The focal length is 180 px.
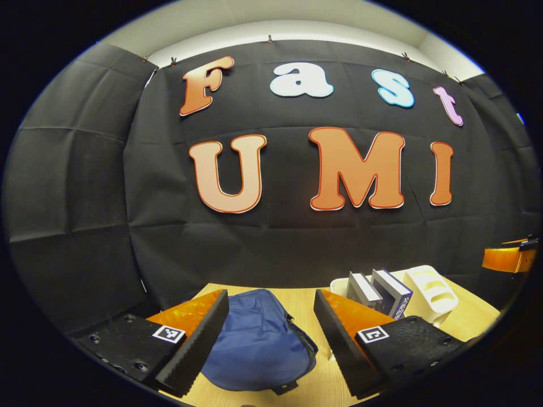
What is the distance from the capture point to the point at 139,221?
60.6 centimetres

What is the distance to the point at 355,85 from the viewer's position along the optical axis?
0.47m

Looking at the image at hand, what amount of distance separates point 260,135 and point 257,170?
0.481 feet

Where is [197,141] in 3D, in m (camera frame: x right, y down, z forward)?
(-0.303, -0.294, 0.661)

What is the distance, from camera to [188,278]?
2.448 feet

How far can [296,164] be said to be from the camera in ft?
2.02

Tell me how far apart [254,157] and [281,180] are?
0.14 meters

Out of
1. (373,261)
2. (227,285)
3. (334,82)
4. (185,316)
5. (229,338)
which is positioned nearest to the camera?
(185,316)

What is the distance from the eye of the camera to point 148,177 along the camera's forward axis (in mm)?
616

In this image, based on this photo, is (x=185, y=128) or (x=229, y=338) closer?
(x=229, y=338)

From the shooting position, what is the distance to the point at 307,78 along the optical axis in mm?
526

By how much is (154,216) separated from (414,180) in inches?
41.31

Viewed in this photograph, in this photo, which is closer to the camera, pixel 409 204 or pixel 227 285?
pixel 409 204

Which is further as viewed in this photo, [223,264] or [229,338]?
[223,264]

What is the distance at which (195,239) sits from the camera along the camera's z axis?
74.1 centimetres

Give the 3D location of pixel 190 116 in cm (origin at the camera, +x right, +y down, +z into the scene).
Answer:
(-35.2, -43.2, 64.8)

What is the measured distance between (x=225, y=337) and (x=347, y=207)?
2.059 feet

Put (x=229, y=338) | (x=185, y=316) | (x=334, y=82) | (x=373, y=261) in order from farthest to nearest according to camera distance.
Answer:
(x=373, y=261)
(x=334, y=82)
(x=229, y=338)
(x=185, y=316)

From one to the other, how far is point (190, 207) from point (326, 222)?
0.56 metres

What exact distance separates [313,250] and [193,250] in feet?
1.73

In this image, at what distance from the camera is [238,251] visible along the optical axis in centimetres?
73.1

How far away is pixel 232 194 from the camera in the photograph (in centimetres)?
67.6

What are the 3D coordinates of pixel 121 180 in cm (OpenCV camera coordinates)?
(-61.5, -11.3, 54.7)
